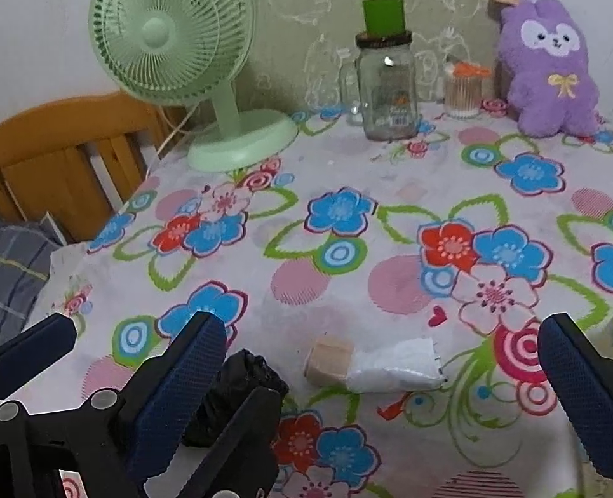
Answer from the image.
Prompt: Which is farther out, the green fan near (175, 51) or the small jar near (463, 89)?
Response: The small jar

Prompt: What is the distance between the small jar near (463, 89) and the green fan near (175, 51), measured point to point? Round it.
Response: Around 38cm

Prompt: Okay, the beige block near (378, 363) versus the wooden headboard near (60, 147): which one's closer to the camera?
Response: The beige block

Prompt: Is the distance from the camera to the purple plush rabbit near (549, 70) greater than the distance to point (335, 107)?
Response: No

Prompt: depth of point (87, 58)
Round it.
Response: Around 63cm

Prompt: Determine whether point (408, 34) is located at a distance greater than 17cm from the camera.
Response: Yes

